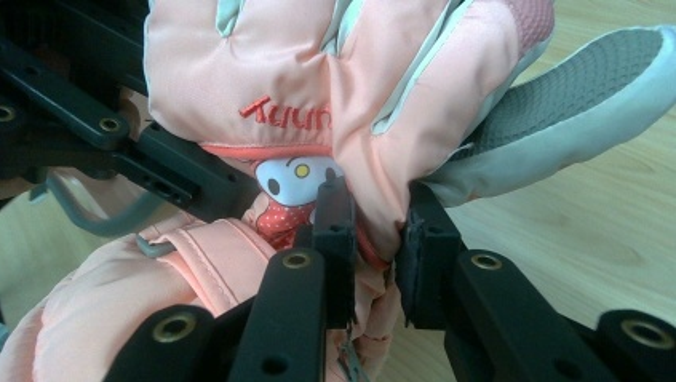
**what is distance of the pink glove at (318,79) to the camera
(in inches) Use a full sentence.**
The distance between the lens and the pink glove at (318,79) is 3.3 inches.

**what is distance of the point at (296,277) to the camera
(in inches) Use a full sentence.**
The distance between the lens and the point at (296,277) is 2.5 inches.

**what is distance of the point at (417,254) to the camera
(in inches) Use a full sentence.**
The distance between the lens and the point at (417,254) is 3.0 inches.

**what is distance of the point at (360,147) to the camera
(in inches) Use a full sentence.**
The distance between the lens and the point at (360,147) is 3.4 inches.

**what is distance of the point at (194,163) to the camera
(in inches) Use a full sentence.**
The distance between the lens and the point at (194,163) is 4.3 inches.

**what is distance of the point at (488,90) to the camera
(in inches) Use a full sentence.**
The distance between the lens and the point at (488,90) is 3.1 inches.

